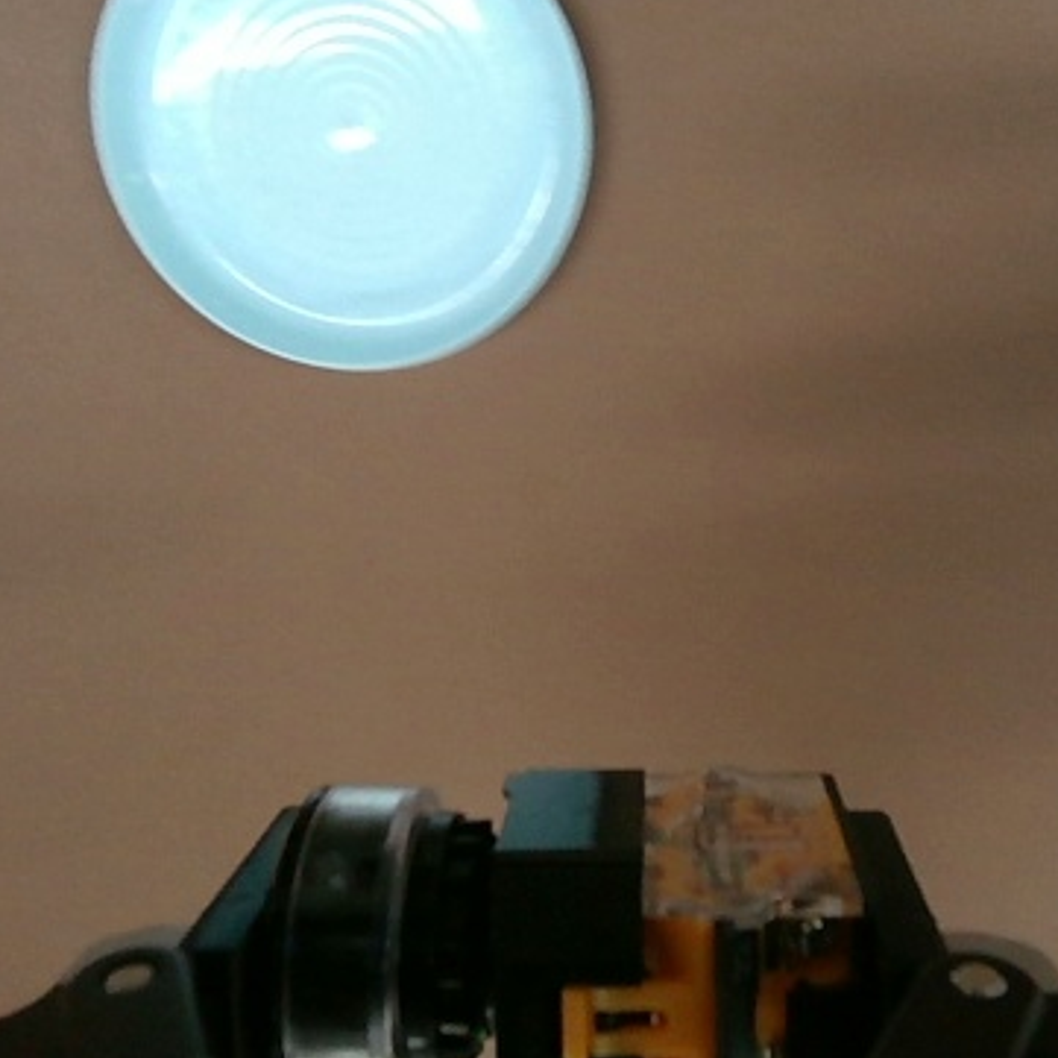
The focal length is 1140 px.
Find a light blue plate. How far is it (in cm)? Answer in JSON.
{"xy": [341, 109], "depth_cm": 43.6}
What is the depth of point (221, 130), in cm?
43.7
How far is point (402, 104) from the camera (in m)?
0.436
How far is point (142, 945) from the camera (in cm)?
11.7
